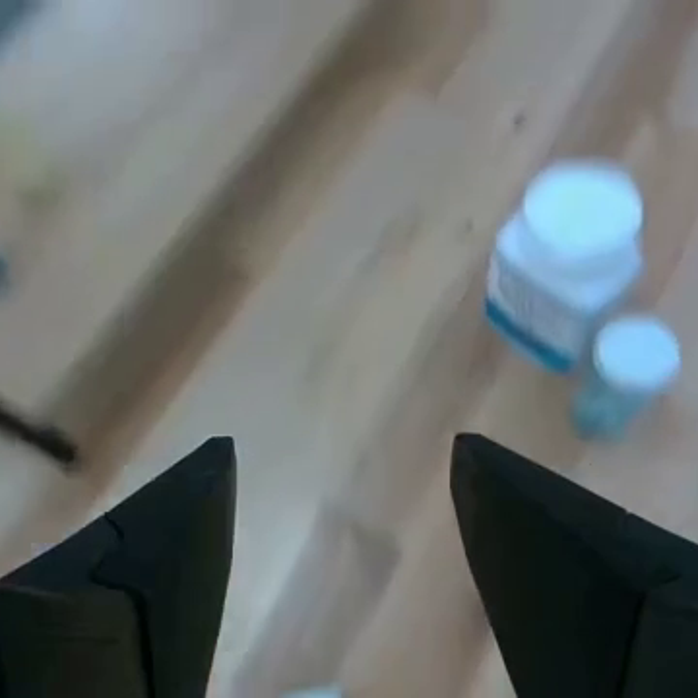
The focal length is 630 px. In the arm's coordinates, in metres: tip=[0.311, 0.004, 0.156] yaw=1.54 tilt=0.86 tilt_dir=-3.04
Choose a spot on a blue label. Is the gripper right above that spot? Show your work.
Blue label: pixel (545, 326)
Going straight down, the gripper lands at: (375, 598)
Offset right in the image ~ 0.077 m
Offset up in the image ~ 0.096 m
Image right, in the arm's axes = (cos(yaw), sin(yaw)) = (cos(1.54), sin(1.54)) = (0.031, 1.000)
Image up, in the arm's axes = (-sin(yaw), cos(yaw)) = (-1.000, 0.031)
Move = offset right * image right + offset up * image up = 0.077 * (0.031, 1.000) + 0.096 * (-1.000, 0.031) = (-0.094, 0.080) m
Goal = tip + move = (0.311, 0.004) + (-0.094, 0.080) = (0.217, 0.084) m
Distance to move = sqrt((-0.094)**2 + 0.080**2) = 0.123 m
Lined up (within 0.02 m)? 0.123 >= 0.02, so no
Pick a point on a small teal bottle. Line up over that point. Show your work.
Small teal bottle: pixel (627, 373)
Going straight down, the gripper lands at: (375, 598)
Offset right in the image ~ 0.092 m
Offset up in the image ~ 0.061 m
Image right, in the arm's axes = (cos(yaw), sin(yaw)) = (cos(1.54), sin(1.54)) = (0.031, 1.000)
Image up, in the arm's axes = (-sin(yaw), cos(yaw)) = (-1.000, 0.031)
Move = offset right * image right + offset up * image up = 0.092 * (0.031, 1.000) + 0.061 * (-1.000, 0.031) = (-0.058, 0.094) m
Goal = tip + move = (0.311, 0.004) + (-0.058, 0.094) = (0.253, 0.098) m
Distance to move = sqrt((-0.058)**2 + 0.094**2) = 0.110 m
Lined up already (within 0.02 m)? 0.110 >= 0.02, so no
